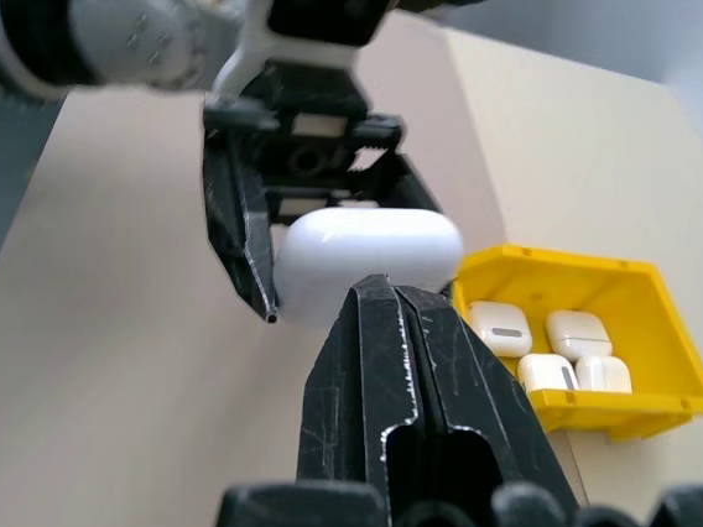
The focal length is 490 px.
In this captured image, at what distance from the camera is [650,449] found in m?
0.36

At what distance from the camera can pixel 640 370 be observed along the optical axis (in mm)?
378

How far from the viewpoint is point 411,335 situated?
72 millimetres

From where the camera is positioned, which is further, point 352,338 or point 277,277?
point 277,277

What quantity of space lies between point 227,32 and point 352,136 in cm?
10.3

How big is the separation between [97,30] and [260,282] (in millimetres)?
173

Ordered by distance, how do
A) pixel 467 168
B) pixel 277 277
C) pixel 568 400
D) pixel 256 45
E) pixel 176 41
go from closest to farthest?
pixel 277 277
pixel 256 45
pixel 176 41
pixel 568 400
pixel 467 168

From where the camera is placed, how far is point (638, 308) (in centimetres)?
37.6

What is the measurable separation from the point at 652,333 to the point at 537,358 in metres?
0.10

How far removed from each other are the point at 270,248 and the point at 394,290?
0.07 meters

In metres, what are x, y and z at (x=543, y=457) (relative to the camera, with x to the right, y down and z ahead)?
(0.023, 0.024, 0.059)

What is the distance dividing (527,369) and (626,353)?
10.7 centimetres

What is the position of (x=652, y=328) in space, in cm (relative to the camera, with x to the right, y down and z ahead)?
(23.4, 5.0, 37.3)

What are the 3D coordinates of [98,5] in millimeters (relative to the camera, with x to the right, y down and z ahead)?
(-113, -116, 219)

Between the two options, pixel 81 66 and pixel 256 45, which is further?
pixel 81 66

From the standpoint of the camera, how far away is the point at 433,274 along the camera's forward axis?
0.434 ft

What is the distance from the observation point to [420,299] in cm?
8.0

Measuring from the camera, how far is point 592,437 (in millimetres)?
351

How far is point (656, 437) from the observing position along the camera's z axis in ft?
1.20

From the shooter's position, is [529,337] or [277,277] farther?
[529,337]

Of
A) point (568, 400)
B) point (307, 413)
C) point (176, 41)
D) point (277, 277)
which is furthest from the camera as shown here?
point (568, 400)

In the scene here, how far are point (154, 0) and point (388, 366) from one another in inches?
8.75

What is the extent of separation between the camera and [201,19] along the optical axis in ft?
0.74
